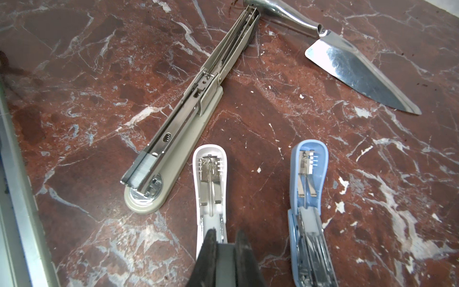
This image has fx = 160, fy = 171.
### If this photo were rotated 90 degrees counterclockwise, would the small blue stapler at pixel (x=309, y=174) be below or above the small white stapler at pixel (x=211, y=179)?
above

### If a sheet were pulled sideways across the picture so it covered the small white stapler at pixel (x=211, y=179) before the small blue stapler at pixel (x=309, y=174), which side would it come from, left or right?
left

